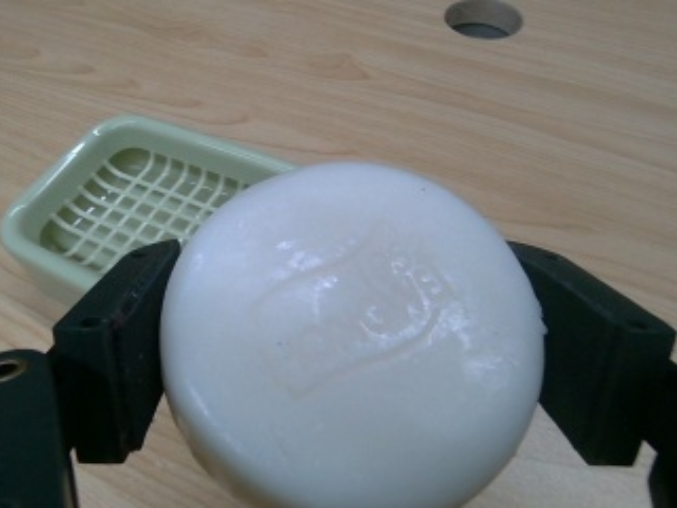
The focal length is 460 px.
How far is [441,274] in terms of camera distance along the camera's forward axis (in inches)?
2.91

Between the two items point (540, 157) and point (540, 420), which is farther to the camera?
point (540, 157)

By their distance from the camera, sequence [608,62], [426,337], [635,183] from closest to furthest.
[426,337]
[635,183]
[608,62]

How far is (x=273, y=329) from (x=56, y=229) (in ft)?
0.541

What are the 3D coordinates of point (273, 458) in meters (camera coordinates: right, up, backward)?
(-0.009, -0.028, -0.062)

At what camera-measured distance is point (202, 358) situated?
68mm

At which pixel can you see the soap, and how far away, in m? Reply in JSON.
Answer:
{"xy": [350, 341], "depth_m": 0.068}

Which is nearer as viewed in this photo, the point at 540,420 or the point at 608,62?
the point at 540,420

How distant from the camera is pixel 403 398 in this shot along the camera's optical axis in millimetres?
65

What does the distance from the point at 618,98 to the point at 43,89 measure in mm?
339

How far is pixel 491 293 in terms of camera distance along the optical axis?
0.243ft

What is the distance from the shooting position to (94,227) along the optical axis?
192 mm

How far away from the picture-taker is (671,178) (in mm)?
232

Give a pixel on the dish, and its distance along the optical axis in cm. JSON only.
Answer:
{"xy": [119, 206], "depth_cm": 19.8}

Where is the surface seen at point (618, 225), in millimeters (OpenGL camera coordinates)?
(125, 13, -216)

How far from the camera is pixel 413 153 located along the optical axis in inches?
9.46

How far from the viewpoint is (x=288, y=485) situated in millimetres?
61

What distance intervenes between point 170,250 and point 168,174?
0.135 meters
